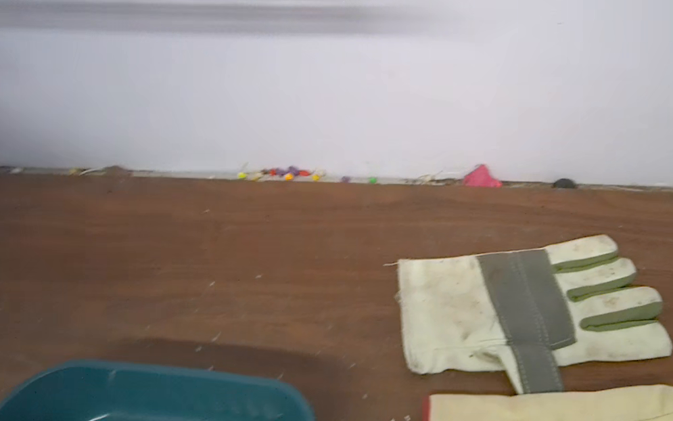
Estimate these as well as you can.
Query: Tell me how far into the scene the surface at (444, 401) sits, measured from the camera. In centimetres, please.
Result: 37.2 centimetres
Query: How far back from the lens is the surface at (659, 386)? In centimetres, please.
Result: 32.9 centimetres
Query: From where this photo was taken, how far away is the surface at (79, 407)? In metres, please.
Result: 0.427 metres
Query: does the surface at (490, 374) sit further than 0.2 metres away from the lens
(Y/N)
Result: Y
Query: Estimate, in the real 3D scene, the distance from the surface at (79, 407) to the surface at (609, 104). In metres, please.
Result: 0.598 metres
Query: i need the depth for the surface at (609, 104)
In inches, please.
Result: 19.2 inches
